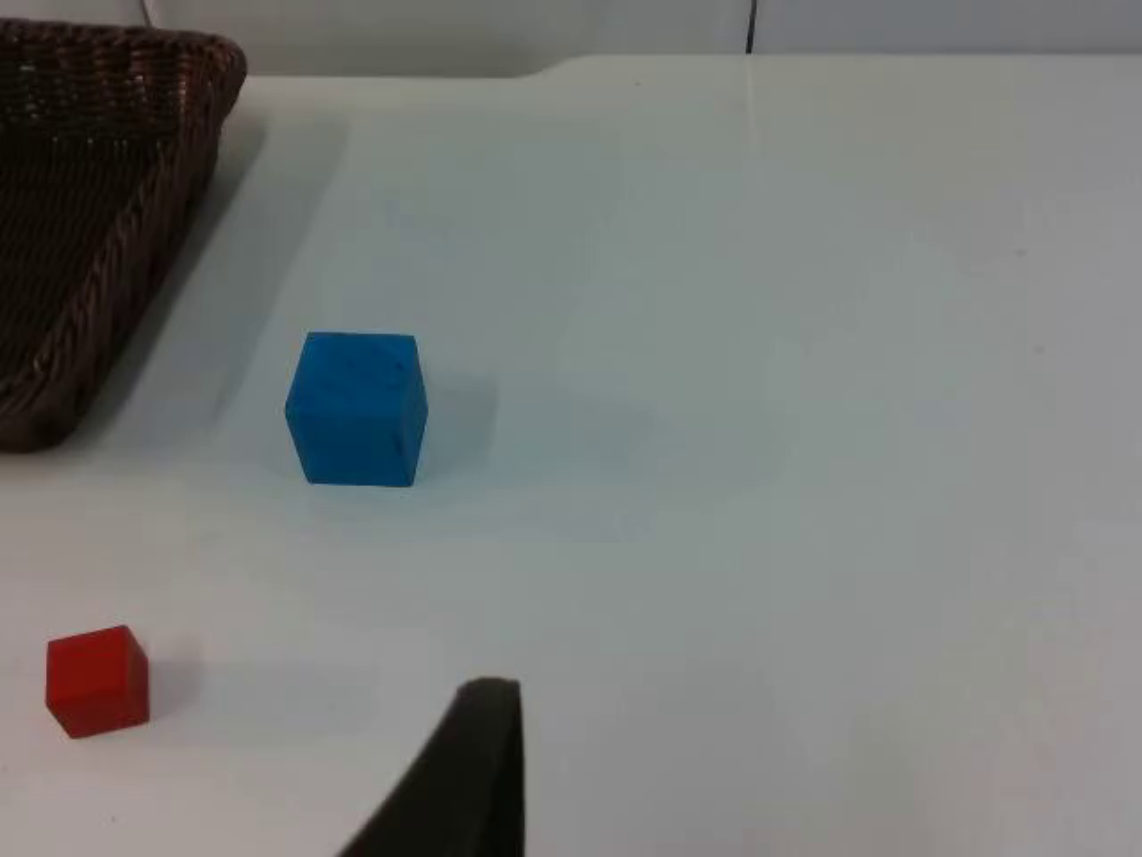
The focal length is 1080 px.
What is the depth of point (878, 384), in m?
0.54
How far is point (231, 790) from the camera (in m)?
0.41
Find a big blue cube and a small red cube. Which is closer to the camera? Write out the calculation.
Big blue cube: at (359, 411), depth ≈ 46.3 cm
Small red cube: at (99, 679), depth ≈ 40.5 cm
Compare the depths: 40.5 < 46.3
Closer to the camera: small red cube
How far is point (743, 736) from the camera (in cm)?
41.8
